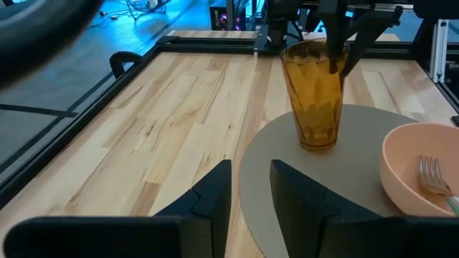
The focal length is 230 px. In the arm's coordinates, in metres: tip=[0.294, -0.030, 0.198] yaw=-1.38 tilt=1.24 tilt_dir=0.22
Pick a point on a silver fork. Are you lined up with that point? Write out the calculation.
Silver fork: pixel (434, 183)
Going straight down, the gripper lands: below the picture
Gap right in the picture ≈ 0.238 m
Gap up in the picture ≈ 0.118 m
Picture right, in the arm's axes = (cos(yaw), sin(yaw)) = (cos(-1.38), sin(-1.38)) = (0.190, -0.982)
Picture up, in the arm's axes = (-sin(yaw), cos(yaw)) = (0.982, 0.190)
Move = gap right * picture right + gap up * picture up = 0.238 * (0.190, -0.982) + 0.118 * (0.982, 0.190) = (0.161, -0.211) m
Target = tip + move = (0.294, -0.030) + (0.161, -0.211) = (0.455, -0.241) m
Distance to move = sqrt(0.161^2 + (-0.211)^2) = 0.265 m
Lined up (within 0.02 m)? 0.265 >= 0.02, so no
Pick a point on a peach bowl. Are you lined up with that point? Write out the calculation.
Peach bowl: pixel (418, 139)
Going straight down, the gripper lands: below the picture
Gap right in the picture ≈ 0.239 m
Gap up in the picture ≈ 0.172 m
Picture right, in the arm's axes = (cos(yaw), sin(yaw)) = (cos(-1.38), sin(-1.38)) = (0.190, -0.982)
Picture up, in the arm's axes = (-sin(yaw), cos(yaw)) = (0.982, 0.190)
Move = gap right * picture right + gap up * picture up = 0.239 * (0.190, -0.982) + 0.172 * (0.982, 0.190) = (0.214, -0.202) m
Target = tip + move = (0.294, -0.030) + (0.214, -0.202) = (0.508, -0.232) m
Distance to move = sqrt(0.214^2 + (-0.202)^2) = 0.294 m
Lined up (within 0.02 m)? 0.294 >= 0.02, so no
